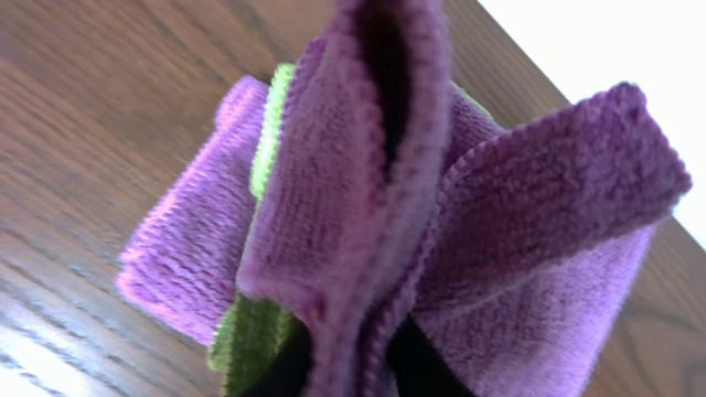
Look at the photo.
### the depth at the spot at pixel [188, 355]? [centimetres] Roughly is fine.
16

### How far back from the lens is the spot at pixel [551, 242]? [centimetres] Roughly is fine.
10

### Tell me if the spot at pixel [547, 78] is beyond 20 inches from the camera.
Nope

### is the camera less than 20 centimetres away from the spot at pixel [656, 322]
Nope

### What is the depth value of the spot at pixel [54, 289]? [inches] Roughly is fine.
6

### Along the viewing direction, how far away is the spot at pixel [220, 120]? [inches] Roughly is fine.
6

